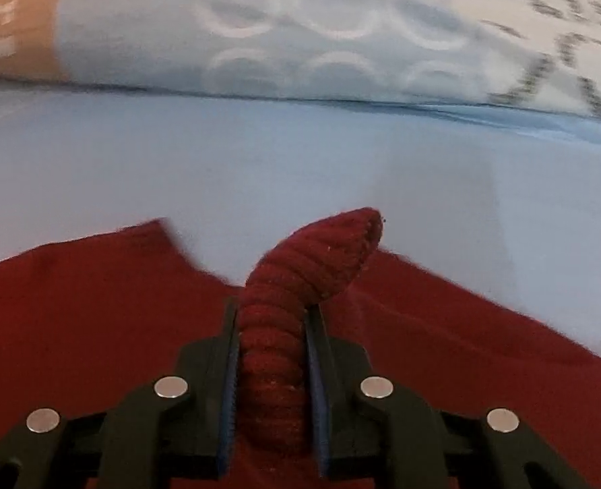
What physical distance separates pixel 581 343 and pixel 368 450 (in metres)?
0.264

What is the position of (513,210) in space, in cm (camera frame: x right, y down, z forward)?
(18.7, -2.6, 33.0)

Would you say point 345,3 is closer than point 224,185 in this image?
No

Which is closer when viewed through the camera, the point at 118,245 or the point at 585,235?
the point at 118,245

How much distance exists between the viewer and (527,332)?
0.793 feet

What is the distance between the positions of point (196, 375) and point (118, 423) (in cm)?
2.1

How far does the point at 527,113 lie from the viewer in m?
0.401

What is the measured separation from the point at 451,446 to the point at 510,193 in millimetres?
330

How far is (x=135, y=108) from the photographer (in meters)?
0.417

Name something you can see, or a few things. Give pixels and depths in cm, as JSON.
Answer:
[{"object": "red garment", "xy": [305, 274], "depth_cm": 10.3}]

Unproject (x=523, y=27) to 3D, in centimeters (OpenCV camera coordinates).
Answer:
(26.8, -24.3, 38.5)

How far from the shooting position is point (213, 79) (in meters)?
0.413

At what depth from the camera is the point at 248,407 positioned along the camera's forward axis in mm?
91

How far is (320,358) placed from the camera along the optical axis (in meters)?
0.088

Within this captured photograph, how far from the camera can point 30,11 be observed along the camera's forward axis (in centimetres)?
38.3

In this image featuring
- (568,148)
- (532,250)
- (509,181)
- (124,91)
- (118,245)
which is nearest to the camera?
(118,245)

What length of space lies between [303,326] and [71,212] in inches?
11.23

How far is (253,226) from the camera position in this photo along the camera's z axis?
0.308 metres
